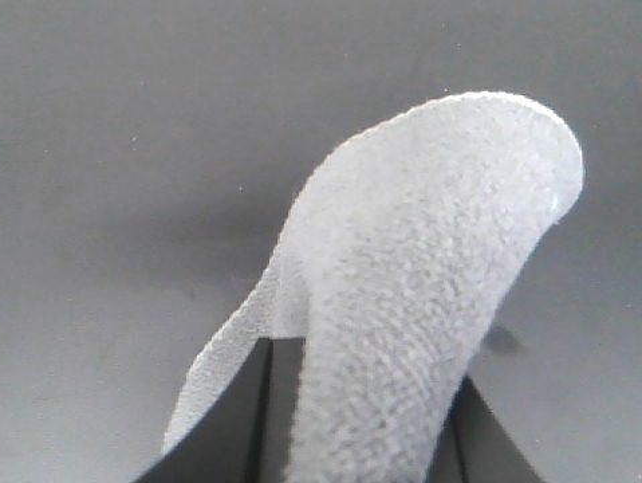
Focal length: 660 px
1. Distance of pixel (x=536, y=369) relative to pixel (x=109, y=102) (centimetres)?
About 22.2 centimetres, straight-line.
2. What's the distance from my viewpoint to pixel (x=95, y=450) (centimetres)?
Looks like 26.8 centimetres.
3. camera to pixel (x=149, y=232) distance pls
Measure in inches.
Around 11.3 inches.
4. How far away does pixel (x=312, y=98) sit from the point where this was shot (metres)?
Approximately 0.305 metres.
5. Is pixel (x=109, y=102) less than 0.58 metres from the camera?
Yep.
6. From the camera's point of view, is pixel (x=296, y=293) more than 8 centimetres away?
Yep.
